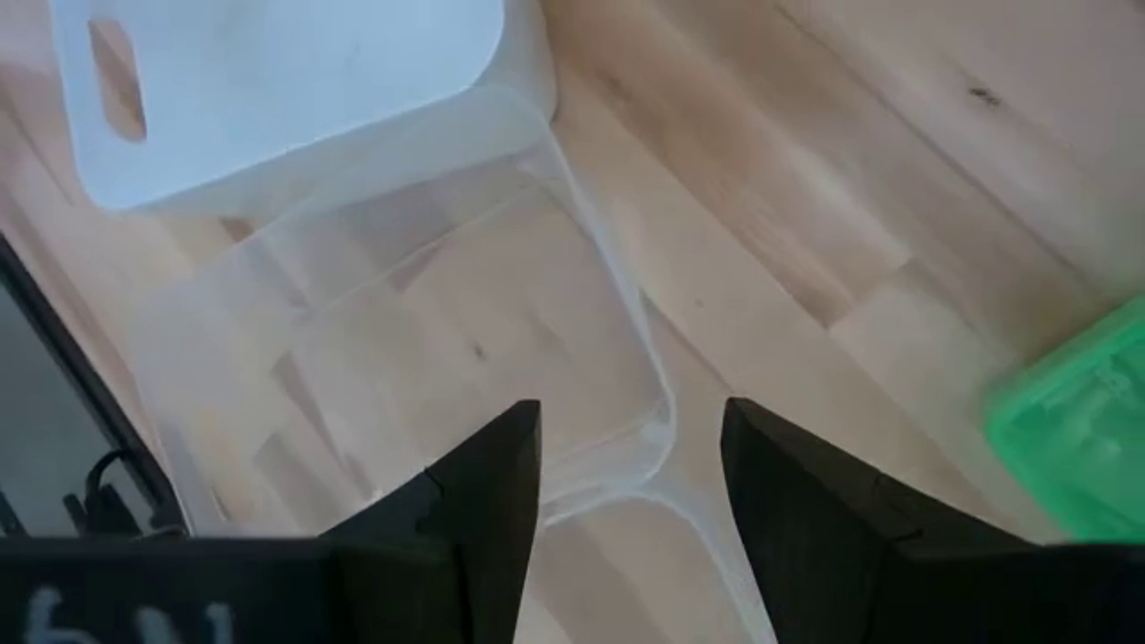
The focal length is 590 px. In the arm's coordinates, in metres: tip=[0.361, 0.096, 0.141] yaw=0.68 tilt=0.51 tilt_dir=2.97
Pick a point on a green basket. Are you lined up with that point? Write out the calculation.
Green basket: pixel (1067, 414)
Going straight down, the gripper lands at: (728, 377)
Error right in the image ≈ 0.123 m
Error up in the image ≈ -0.010 m
Image right, in the arm's axes = (cos(yaw), sin(yaw)) = (cos(0.68), sin(0.68)) = (0.778, 0.629)
Image up, in the arm's axes = (-sin(yaw), cos(yaw)) = (-0.629, 0.778)
Move = error right × image right + error up × image up = 0.123 × (0.778, 0.629) + (-0.010) × (-0.629, 0.778) = (0.102, 0.070) m
Goal = tip + move = (0.361, 0.096) + (0.102, 0.070) = (0.463, 0.166) m
Distance to move = √(0.102² + 0.070²) = 0.124 m
Lined up (within 0.02 m)? 0.124 ≥ 0.02, so no
